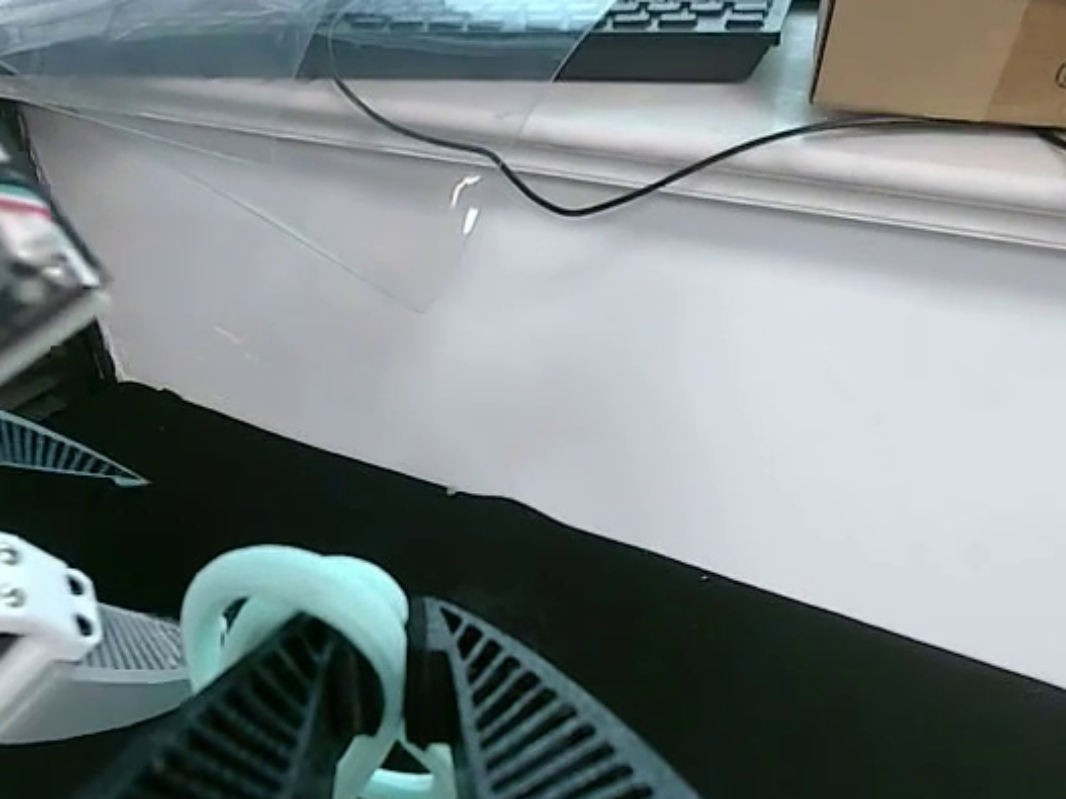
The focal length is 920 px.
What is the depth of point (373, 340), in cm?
59.3
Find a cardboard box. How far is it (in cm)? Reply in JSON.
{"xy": [947, 49], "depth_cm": 30.1}
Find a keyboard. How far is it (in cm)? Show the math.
Position in the image: (601, 29)
Opposite edges: (336, 36), (779, 36)
Size in pixels = 779 − 336 = 443 px
True size ≈ 20.1 cm
Distance = focal length × true size ÷ size in pixels = 920 × 20.1 ÷ 443 = 41.7 cm
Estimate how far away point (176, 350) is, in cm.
72.6
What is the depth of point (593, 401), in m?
0.52
